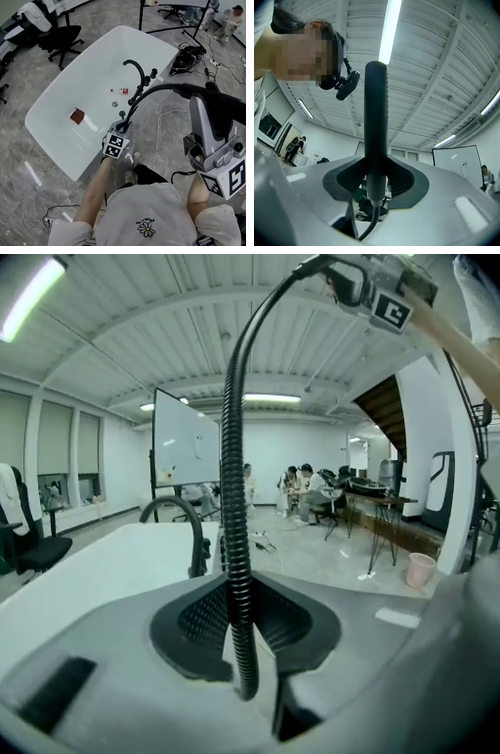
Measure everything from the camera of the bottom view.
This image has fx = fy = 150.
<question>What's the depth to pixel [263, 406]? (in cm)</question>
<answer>Approx. 379.9 centimetres</answer>
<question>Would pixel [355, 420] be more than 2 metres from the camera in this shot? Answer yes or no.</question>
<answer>Yes</answer>
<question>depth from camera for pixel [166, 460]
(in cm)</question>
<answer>Approx. 117.9 centimetres</answer>
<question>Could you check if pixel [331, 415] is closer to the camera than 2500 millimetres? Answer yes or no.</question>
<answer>No</answer>
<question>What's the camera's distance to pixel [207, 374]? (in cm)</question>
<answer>Approx. 221.9 centimetres</answer>
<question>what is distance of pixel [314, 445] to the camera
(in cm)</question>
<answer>Approx. 413.9 centimetres</answer>
